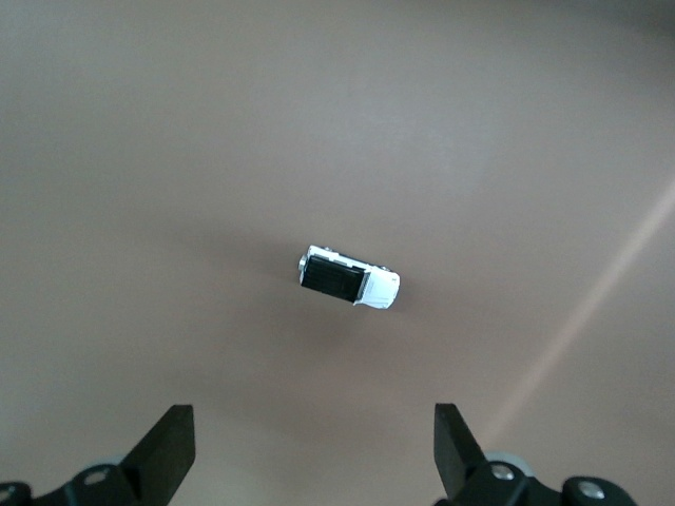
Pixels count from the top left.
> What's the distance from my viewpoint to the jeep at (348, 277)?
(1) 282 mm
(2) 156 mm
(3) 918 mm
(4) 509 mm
4
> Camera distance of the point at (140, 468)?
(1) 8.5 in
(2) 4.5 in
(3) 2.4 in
2
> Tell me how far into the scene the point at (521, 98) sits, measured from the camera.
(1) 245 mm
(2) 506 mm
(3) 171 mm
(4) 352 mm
2
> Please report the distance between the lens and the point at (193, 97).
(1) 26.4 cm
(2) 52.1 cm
2
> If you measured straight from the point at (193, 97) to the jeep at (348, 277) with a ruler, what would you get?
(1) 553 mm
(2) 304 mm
2
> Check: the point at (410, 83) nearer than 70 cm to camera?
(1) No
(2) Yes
2
